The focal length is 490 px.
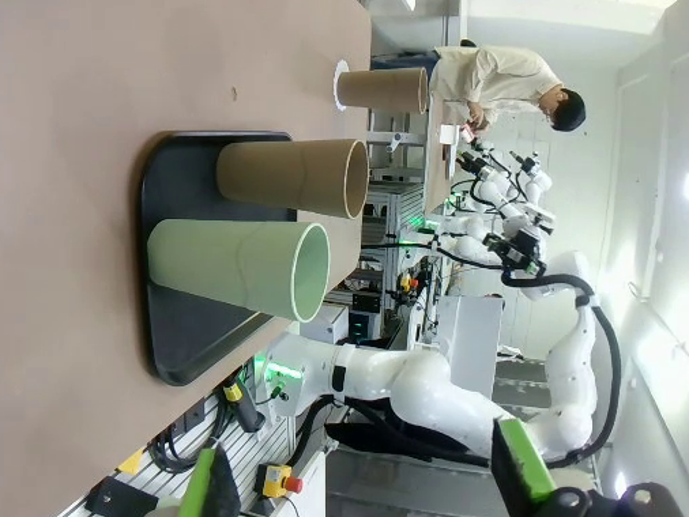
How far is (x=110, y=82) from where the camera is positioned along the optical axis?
36.1 cm

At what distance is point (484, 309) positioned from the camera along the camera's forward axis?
258.3cm

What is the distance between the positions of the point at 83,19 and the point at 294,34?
16.20 inches

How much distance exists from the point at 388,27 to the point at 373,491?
368.3 cm

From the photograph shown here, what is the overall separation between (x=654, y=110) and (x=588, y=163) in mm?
966

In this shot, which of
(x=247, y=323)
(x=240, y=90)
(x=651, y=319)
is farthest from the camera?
(x=651, y=319)

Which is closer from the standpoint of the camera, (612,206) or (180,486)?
(180,486)

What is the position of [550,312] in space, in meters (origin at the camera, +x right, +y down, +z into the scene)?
(2.052, 0.539, 4.612)

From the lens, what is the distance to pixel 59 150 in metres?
0.32

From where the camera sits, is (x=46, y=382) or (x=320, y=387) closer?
(x=46, y=382)

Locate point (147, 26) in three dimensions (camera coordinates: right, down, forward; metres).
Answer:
(-0.178, -0.207, 0.386)

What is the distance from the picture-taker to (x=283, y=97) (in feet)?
2.23

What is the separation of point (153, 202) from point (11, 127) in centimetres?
17.4

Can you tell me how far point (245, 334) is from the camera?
64.0cm

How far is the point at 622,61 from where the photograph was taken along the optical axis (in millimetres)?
4047

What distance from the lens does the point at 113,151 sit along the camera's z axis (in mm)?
381

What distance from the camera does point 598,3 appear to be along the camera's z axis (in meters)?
3.52

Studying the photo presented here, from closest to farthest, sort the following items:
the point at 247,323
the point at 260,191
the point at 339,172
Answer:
the point at 339,172 < the point at 260,191 < the point at 247,323

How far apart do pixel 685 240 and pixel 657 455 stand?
1568 mm

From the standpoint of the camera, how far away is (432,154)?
7.746ft

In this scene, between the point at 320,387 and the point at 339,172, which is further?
the point at 320,387

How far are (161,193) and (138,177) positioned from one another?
34 millimetres

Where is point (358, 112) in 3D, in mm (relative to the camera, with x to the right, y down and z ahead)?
(29, -317, 1038)
